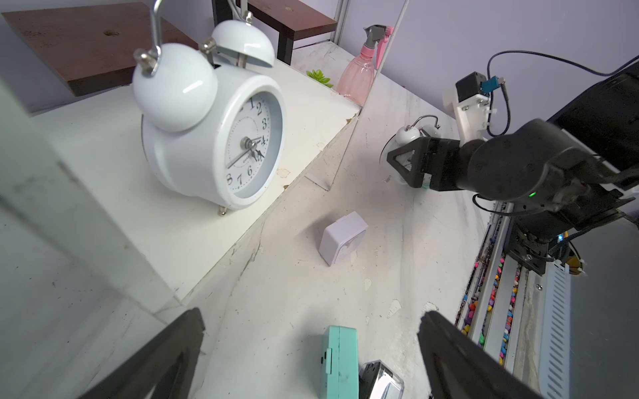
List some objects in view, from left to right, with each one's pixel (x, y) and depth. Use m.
- brown wooden stool: [91, 49], 0.245 m
- white shelf: [182, 237], 0.151 m
- brown wooden stool: [294, 20], 0.430 m
- teal box: [339, 372], 0.215 m
- small white square clock: [341, 238], 0.297 m
- pink spray bottle: [355, 83], 0.552 m
- silver black object: [377, 381], 0.219 m

